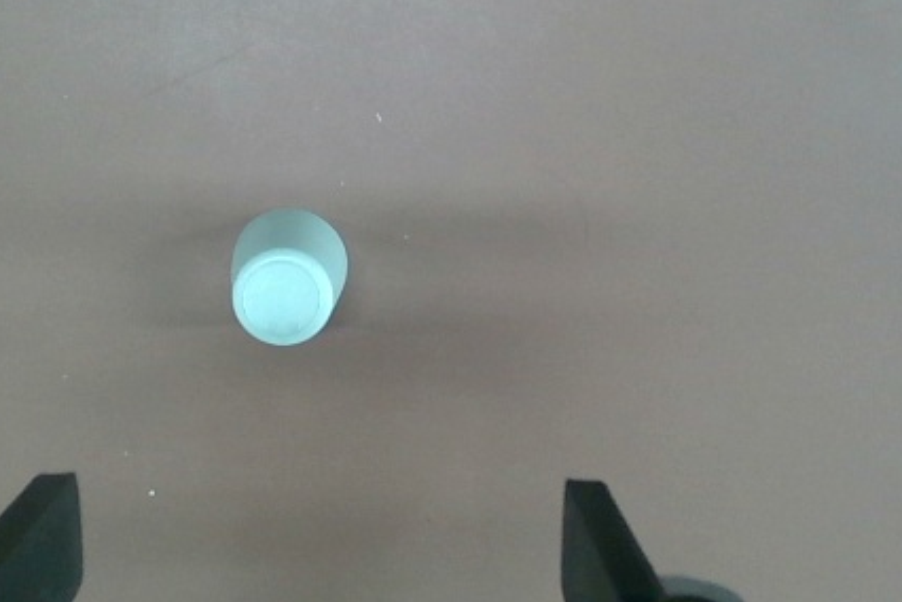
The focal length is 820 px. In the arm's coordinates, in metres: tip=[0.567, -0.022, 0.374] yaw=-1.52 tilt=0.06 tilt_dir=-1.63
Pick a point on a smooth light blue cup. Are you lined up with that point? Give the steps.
Smooth light blue cup: pixel (286, 255)
Spot straight below the gripper: (330, 224)
Error right in the picture ≈ -0.024 m
Error up in the picture ≈ -0.005 m
Picture right, in the arm's axes = (cos(yaw), sin(yaw)) = (cos(-1.52), sin(-1.52)) = (0.051, -0.999)
Picture up, in the arm's axes = (-sin(yaw), cos(yaw)) = (0.999, 0.051)
Move = error right × picture right + error up × picture up = -0.024 × (0.051, -0.999) + (-0.005) × (0.999, 0.051) = (-0.006, 0.024) m
New position = tip + move = (0.567, -0.022) + (-0.006, 0.024) = (0.561, 0.002) m
Distance to move = √((-0.006)² + 0.024²) = 0.025 m
Lined up (within 0.02 m)? 0.025 ≥ 0.02, so no
